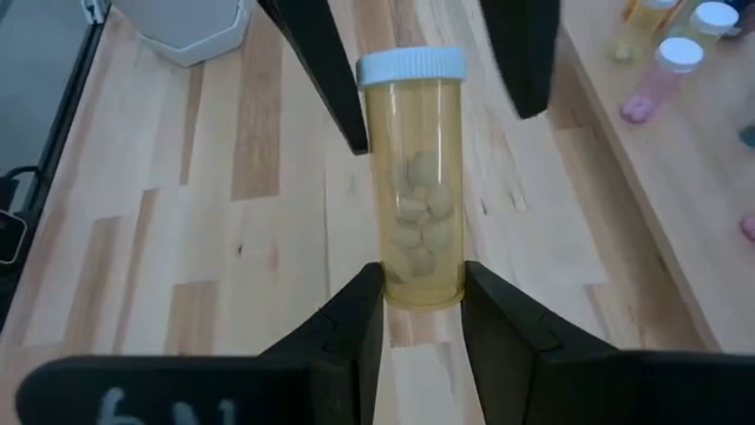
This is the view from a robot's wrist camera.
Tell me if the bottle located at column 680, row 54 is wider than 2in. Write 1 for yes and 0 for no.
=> 0
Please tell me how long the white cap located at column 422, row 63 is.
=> 1.0in or so.
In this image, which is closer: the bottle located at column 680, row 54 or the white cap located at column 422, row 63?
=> the white cap
